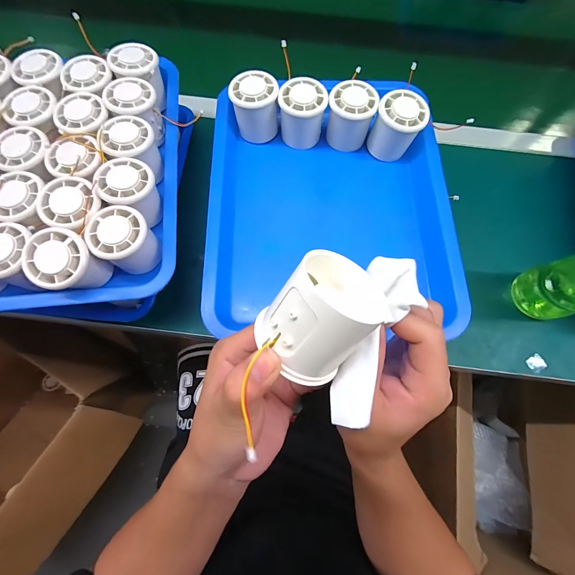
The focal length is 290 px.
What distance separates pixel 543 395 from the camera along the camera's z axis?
725 mm

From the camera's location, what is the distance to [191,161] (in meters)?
0.42

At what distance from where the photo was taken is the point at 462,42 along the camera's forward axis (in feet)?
2.53

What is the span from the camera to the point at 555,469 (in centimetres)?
66.5

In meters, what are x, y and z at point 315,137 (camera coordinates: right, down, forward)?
(0.036, -0.192, 0.371)

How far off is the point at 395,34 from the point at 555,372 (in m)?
0.90

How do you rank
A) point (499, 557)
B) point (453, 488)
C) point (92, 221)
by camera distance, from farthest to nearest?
point (499, 557)
point (453, 488)
point (92, 221)

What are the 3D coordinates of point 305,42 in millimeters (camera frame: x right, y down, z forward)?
(62, -830, 980)

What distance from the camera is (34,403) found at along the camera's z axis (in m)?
1.01

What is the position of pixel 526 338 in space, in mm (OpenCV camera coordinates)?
(304, 65, 369)

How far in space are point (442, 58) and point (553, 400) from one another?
3.121ft

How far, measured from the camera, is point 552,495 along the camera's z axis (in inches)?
26.04

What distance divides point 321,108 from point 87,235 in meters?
0.28

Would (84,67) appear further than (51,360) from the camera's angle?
No

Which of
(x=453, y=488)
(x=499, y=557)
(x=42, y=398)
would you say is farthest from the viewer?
(x=42, y=398)

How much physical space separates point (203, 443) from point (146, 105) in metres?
0.36

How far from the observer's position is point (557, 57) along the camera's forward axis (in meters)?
0.74

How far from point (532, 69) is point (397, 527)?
1.11 m

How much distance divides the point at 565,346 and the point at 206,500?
0.45 m

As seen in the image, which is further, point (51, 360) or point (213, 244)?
point (51, 360)

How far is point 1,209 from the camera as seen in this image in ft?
0.93

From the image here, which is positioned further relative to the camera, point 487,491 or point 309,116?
point 487,491

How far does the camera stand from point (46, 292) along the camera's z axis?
29.1 centimetres
